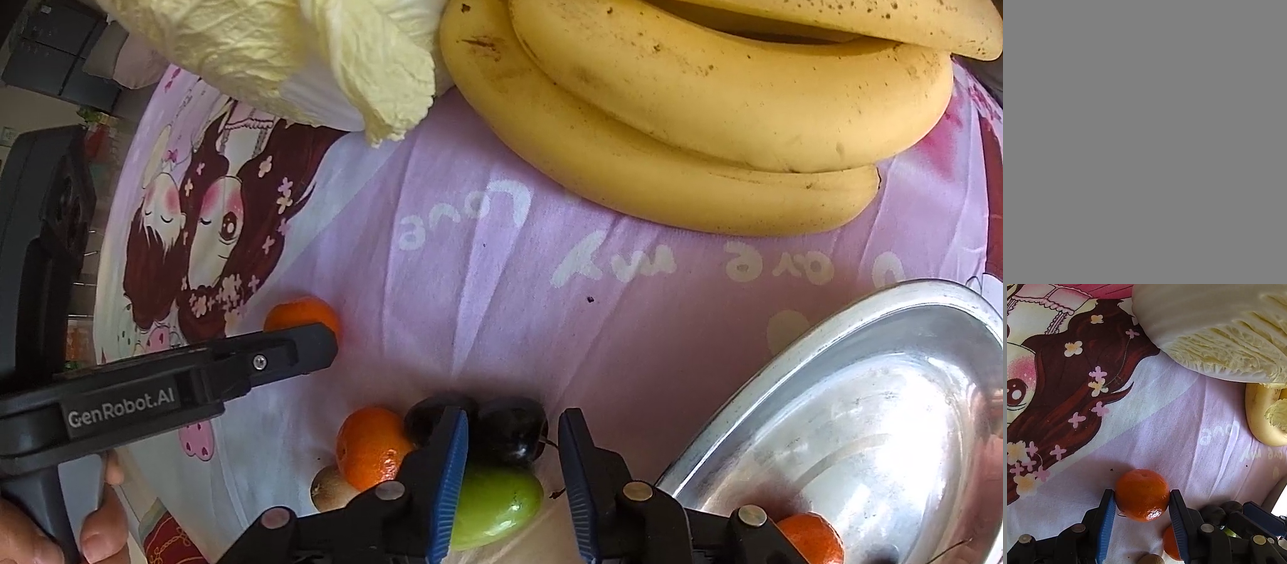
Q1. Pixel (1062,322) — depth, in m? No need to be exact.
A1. Maybe 0.13 meters.

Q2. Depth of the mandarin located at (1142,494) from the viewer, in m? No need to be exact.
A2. I'd say 0.11 meters.

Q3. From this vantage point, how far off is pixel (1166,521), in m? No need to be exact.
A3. Looks like 0.17 meters.

